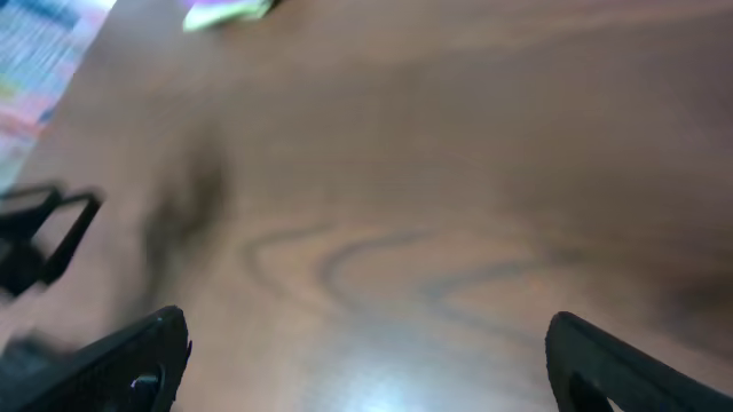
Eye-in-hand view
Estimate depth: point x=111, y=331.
Somewhere near 17 in.

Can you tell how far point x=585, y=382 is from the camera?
I'd say 3 in.

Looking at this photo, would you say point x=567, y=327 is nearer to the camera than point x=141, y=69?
Yes

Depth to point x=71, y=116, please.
29 in, roughly.

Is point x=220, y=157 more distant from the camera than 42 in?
No

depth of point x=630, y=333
Around 8 in.

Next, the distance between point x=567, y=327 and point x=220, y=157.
It's about 17 in.

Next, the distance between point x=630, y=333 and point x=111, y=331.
Somewhere around 20 in.

